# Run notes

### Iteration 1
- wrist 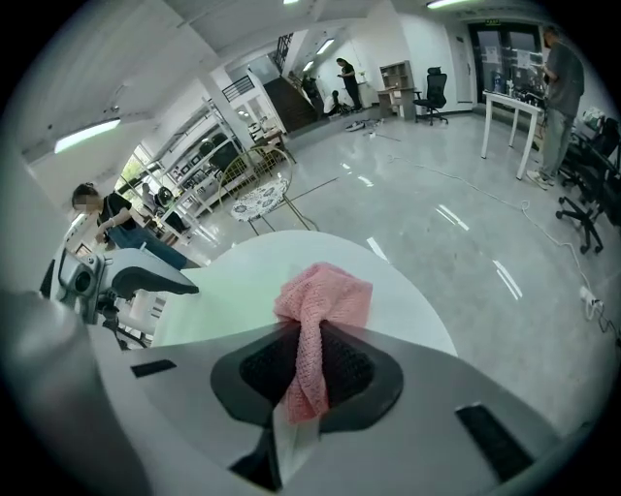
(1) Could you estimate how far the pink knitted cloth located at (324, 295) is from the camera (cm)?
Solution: 10.9
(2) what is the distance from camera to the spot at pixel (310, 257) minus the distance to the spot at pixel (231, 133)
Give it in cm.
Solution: -209.5
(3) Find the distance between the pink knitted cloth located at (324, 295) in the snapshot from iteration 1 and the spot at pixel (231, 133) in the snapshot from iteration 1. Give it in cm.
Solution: 359.8

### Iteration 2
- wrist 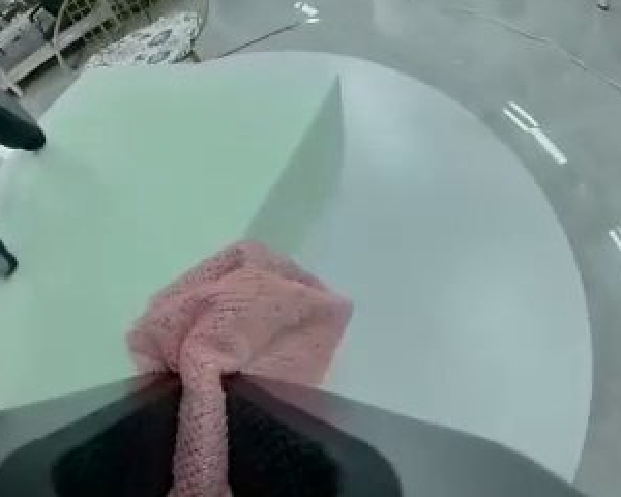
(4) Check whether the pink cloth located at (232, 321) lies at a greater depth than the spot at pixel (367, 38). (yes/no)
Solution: No.
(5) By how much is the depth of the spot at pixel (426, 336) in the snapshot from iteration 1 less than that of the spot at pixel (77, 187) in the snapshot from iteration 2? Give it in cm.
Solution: 4.3
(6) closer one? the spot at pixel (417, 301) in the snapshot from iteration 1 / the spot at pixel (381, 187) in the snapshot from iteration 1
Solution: spot at pixel (417, 301) in the snapshot from iteration 1
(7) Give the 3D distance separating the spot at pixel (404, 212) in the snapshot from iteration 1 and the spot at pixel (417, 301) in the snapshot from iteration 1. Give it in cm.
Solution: 105.2
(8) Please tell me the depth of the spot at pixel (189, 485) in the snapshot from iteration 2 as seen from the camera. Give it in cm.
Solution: 9.3
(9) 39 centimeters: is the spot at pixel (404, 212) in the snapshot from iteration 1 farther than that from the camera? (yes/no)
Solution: Yes.
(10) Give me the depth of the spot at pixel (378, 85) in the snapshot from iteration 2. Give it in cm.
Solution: 22.0
